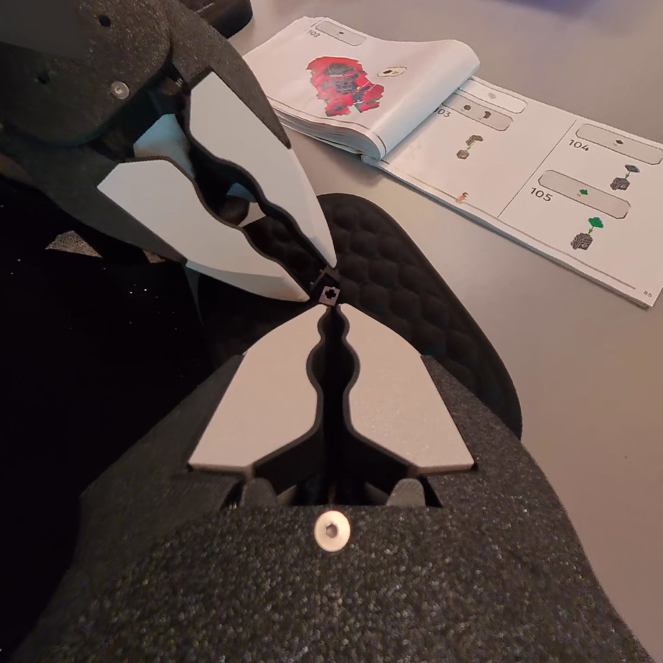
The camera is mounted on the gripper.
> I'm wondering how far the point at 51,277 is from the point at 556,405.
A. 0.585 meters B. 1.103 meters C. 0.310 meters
C
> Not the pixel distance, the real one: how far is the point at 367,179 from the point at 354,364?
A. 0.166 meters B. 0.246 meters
A
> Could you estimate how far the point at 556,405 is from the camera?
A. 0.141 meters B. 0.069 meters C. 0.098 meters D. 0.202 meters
A
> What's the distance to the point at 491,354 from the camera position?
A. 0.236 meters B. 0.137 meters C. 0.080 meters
B
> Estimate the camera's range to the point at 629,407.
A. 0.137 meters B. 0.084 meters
A
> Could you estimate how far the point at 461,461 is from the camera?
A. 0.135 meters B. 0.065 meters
B
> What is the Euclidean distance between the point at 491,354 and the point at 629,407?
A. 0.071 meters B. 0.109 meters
A
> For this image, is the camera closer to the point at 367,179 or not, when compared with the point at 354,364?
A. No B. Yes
A
